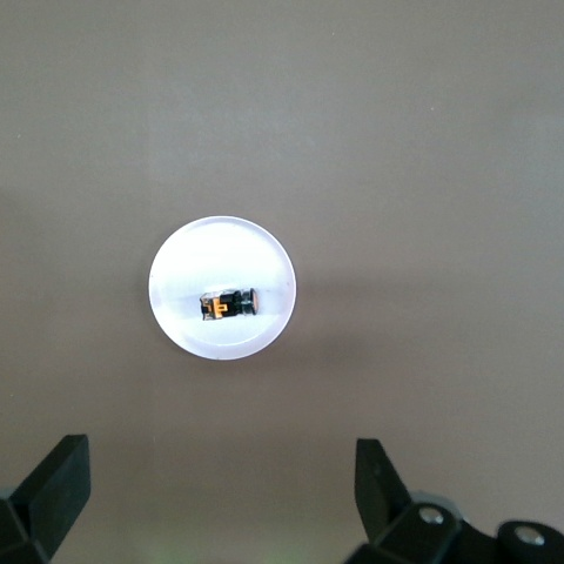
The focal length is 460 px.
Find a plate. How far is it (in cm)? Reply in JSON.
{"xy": [219, 253], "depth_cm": 58.6}
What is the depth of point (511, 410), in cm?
63.1
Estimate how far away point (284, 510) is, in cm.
65.1
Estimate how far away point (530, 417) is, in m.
0.633
